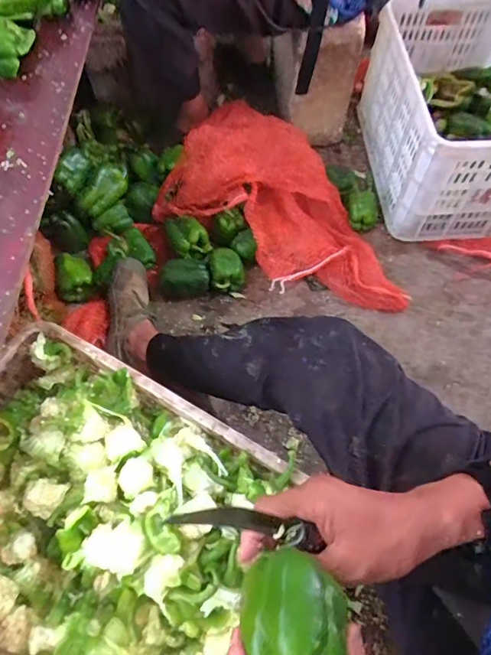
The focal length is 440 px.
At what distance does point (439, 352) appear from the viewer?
914 mm

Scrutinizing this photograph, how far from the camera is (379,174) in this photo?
1.126 metres

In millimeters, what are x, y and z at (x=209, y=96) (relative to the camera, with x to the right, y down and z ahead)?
(-104, -664, 1258)

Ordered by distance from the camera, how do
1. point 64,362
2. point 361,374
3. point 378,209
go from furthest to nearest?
point 378,209, point 64,362, point 361,374

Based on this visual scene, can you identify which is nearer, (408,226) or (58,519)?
(58,519)

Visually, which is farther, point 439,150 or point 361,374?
point 439,150

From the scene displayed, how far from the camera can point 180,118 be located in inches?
43.84

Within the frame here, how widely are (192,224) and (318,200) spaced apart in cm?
29.9

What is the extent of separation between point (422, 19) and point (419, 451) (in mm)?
1059

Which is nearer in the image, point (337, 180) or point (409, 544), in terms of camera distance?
point (409, 544)

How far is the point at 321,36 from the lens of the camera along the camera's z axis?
0.976 m

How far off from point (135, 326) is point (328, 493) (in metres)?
0.588

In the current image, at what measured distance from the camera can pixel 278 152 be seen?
3.477 ft

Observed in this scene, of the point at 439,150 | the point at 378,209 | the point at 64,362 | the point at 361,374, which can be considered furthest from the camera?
the point at 378,209

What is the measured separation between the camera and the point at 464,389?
0.881 metres

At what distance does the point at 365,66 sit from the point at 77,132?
2.827 feet

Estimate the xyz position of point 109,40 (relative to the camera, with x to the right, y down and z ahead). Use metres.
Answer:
(-0.343, -0.724, 1.107)

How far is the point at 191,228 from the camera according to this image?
0.976m

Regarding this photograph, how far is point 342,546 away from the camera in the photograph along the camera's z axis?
0.340 m

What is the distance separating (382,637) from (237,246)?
0.783 m

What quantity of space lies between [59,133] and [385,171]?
29.51 inches

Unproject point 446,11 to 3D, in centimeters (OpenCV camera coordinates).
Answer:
(46.8, -73.8, 102.2)

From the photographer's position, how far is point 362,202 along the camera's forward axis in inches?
41.50
